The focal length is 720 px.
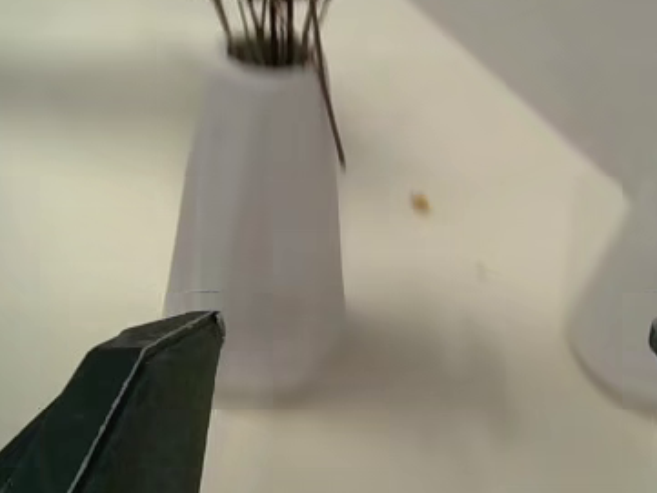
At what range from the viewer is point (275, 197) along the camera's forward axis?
264 millimetres

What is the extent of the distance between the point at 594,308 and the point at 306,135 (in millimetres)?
162

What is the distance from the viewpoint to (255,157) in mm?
256

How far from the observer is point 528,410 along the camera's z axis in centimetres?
31.2

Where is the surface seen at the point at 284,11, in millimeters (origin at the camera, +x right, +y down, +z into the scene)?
(-14, -79, 244)

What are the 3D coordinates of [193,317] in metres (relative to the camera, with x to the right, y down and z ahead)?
(-0.018, 0.010, 0.100)

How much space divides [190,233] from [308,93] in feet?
0.24

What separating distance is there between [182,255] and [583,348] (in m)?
0.19

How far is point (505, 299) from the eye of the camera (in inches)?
14.51

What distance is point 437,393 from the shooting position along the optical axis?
316 millimetres

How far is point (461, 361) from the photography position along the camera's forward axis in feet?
1.09

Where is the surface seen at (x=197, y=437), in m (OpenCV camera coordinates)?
(-0.016, 0.024, 0.091)

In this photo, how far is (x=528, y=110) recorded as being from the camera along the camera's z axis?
0.54 m

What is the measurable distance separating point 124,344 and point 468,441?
0.795 feet

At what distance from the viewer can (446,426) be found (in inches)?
11.93

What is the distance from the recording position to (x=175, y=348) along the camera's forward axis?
3.35 inches
